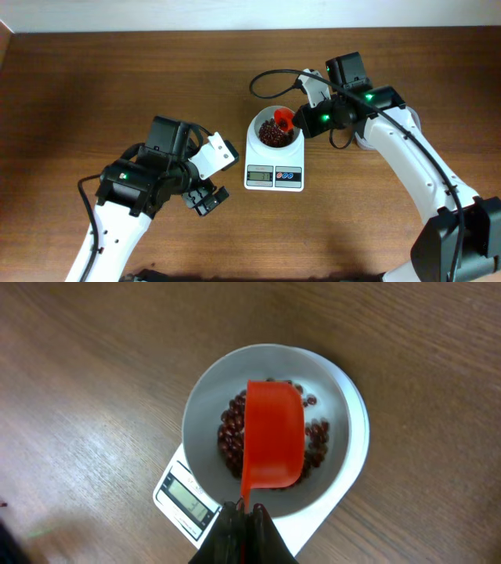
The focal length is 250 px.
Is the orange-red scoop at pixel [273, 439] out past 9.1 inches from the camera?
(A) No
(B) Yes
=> A
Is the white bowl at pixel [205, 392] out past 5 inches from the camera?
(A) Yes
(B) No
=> A
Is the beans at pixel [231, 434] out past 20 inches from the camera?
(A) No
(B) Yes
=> A
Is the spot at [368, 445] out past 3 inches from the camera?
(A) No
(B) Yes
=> B
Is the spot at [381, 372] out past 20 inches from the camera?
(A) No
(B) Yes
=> A
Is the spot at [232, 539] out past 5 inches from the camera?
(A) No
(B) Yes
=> A
